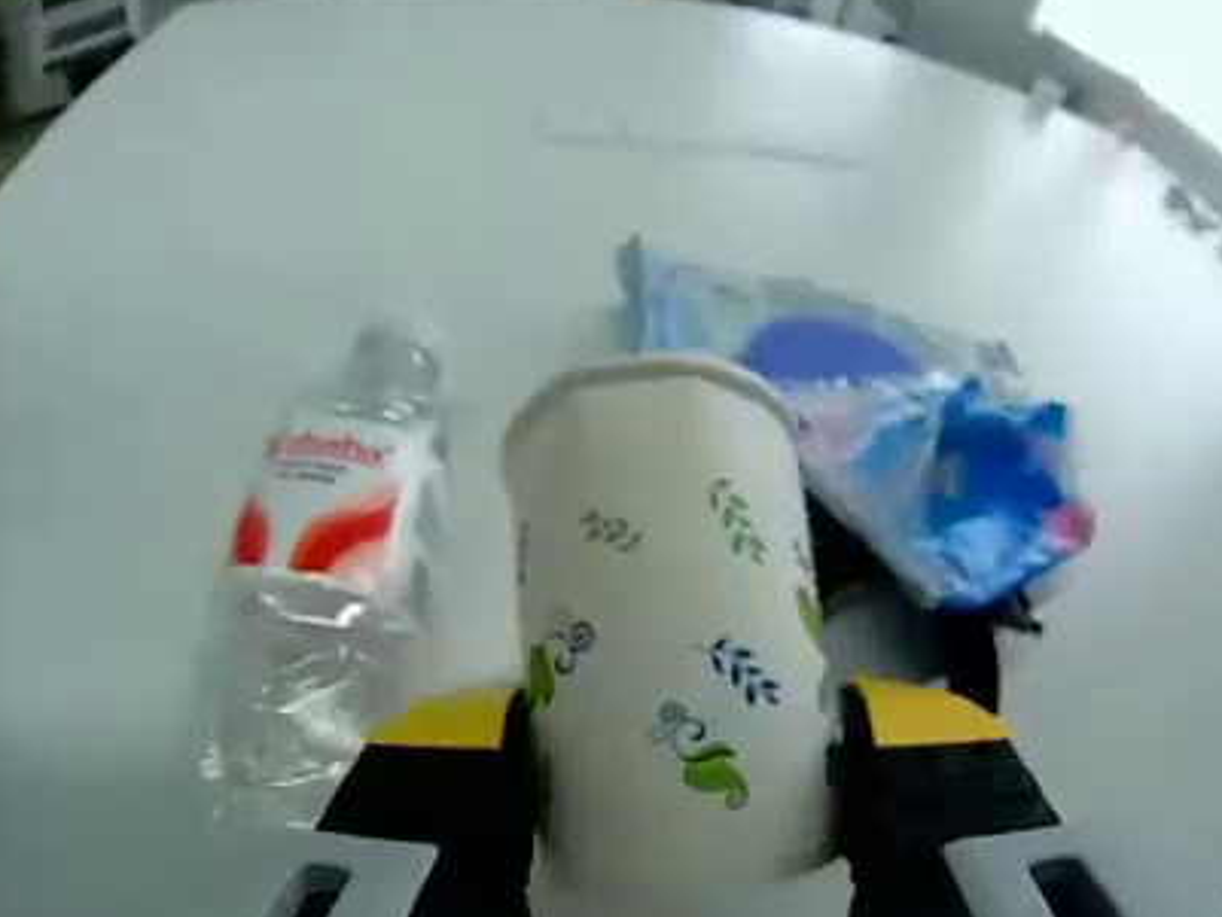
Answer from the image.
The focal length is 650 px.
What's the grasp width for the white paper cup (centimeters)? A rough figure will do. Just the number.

5

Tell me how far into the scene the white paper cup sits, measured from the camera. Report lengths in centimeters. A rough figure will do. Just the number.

9

